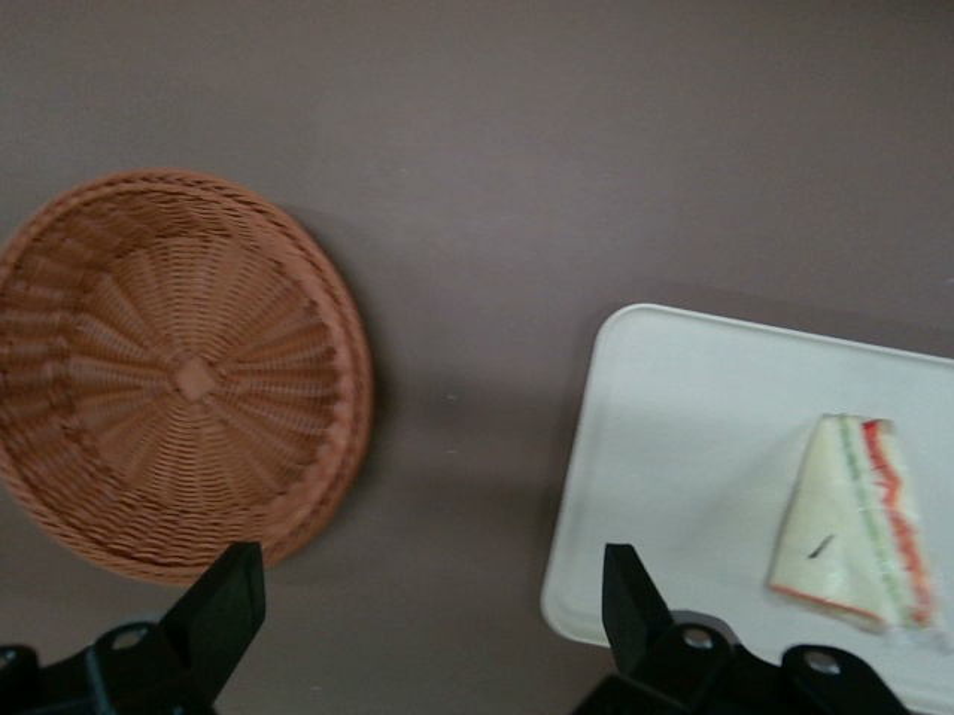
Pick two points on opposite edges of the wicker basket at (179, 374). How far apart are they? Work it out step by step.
Real size ≈ 28.6 cm
Opposite edges: (186, 173), (186, 581)
Size in pixels = 581 − 173 = 408 px
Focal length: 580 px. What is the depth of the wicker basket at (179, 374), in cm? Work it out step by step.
Distance from the camera = focal length × real size / size in pixels = 580 × 28.6 / 408 = 40.7 cm
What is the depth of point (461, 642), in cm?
46.3
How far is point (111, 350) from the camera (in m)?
0.443
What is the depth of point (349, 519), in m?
0.457
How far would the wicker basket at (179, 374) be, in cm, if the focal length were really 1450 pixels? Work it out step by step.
Distance from the camera = focal length × real size / size in pixels = 1450 × 28.6 / 408 = 101.6 cm
